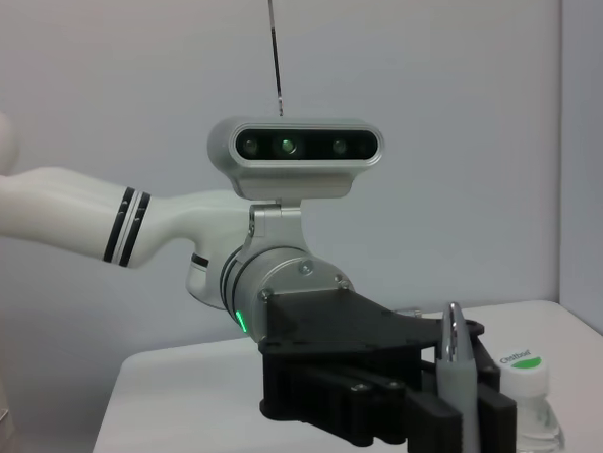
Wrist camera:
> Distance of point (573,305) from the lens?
about 83.2 centimetres
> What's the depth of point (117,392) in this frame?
about 72.9 centimetres
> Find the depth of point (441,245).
about 84.6 centimetres
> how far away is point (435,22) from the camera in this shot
about 76.0 centimetres
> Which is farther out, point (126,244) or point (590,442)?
point (590,442)
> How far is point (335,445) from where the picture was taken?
about 59.6 centimetres
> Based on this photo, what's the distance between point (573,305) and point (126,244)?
about 61.9 centimetres
